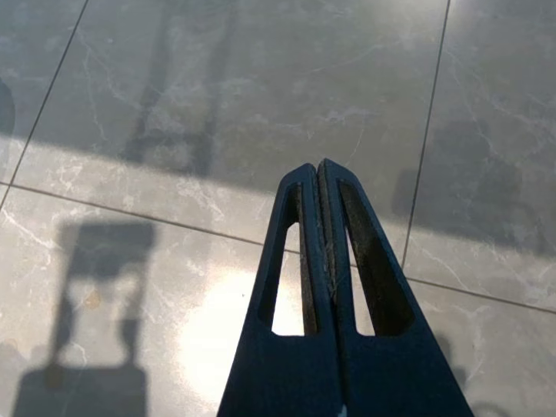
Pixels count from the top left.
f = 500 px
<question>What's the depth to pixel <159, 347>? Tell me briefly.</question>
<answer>The camera's distance to pixel <159, 347> comes out to 658 millimetres.</answer>
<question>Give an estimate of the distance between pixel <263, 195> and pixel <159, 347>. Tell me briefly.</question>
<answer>Pixel <263, 195> and pixel <159, 347> sit about 250 millimetres from each other.</answer>
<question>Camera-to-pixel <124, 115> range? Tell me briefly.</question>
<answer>The depth of pixel <124, 115> is 753 millimetres.</answer>
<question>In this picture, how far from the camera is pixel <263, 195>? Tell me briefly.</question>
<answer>The camera depth at pixel <263, 195> is 703 millimetres.</answer>
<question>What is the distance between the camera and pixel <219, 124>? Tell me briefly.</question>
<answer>Pixel <219, 124> lies at roughly 741 millimetres from the camera.</answer>
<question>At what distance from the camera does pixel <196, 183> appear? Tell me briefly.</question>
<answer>The camera depth at pixel <196, 183> is 717 millimetres.</answer>
